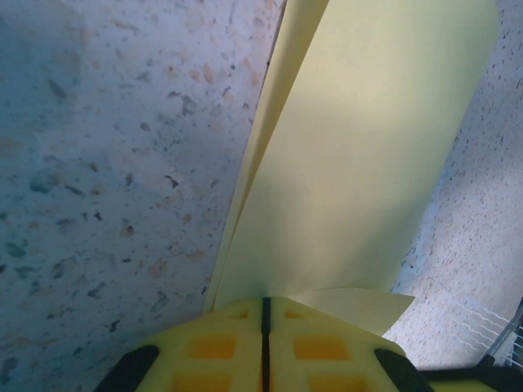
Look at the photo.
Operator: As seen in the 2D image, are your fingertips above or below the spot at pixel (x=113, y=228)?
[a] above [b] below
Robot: b
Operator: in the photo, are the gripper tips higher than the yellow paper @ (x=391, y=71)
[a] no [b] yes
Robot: a
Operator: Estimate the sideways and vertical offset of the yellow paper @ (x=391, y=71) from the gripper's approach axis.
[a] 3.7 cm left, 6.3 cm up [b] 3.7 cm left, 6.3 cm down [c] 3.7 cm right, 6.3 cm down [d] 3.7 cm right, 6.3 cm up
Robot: d
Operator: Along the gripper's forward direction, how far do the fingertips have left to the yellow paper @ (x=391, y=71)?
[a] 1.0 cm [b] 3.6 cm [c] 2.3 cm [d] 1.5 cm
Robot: b
